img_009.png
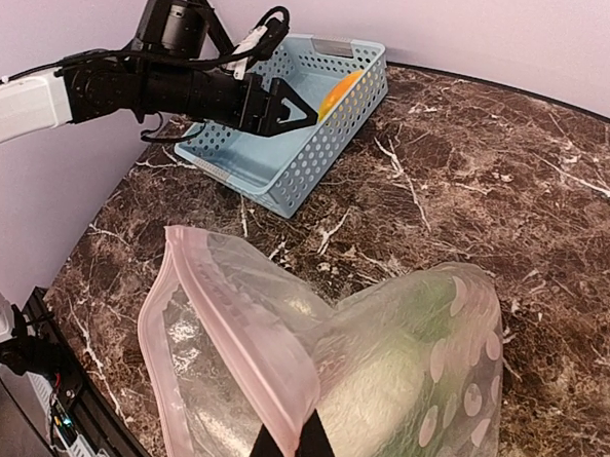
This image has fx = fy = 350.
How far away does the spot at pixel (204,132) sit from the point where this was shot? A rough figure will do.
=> Roughly 52cm
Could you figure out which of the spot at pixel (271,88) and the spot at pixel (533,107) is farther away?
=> The spot at pixel (533,107)
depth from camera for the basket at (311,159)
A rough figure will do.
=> Roughly 43cm
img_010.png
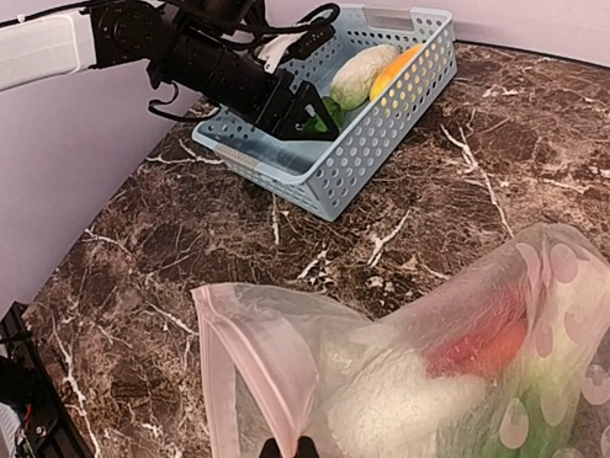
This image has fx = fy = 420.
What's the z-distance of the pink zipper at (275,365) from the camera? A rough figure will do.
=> Roughly 10cm
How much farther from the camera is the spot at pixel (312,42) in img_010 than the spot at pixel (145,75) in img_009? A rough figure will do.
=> 13cm
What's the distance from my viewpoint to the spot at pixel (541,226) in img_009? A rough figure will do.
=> Roughly 35cm
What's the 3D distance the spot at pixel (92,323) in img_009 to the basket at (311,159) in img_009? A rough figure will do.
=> Roughly 44cm
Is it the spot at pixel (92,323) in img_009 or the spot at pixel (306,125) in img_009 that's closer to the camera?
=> The spot at pixel (306,125) in img_009
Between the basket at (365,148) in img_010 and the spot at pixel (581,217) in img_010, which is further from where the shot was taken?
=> The basket at (365,148) in img_010
